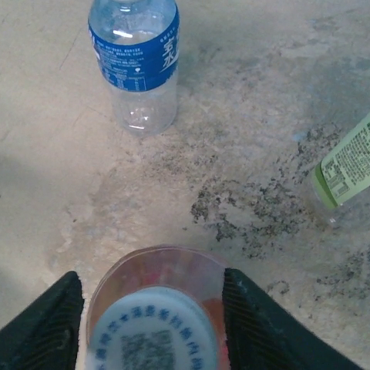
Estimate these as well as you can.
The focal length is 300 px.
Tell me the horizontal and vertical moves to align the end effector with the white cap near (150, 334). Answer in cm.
0.1 cm left; 0.2 cm down
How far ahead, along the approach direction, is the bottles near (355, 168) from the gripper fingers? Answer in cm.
10.0 cm
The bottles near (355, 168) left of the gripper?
No
